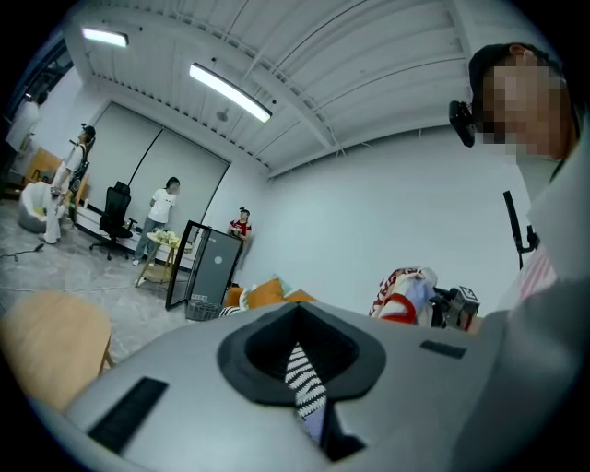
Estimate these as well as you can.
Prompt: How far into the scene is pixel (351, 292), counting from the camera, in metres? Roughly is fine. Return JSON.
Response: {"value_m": 1.1}

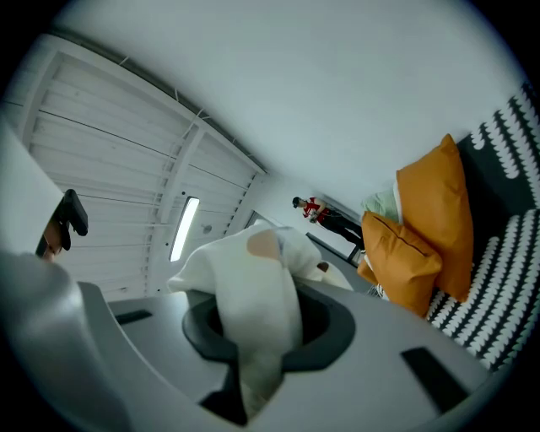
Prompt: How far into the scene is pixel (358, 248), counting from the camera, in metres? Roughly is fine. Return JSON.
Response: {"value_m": 2.0}

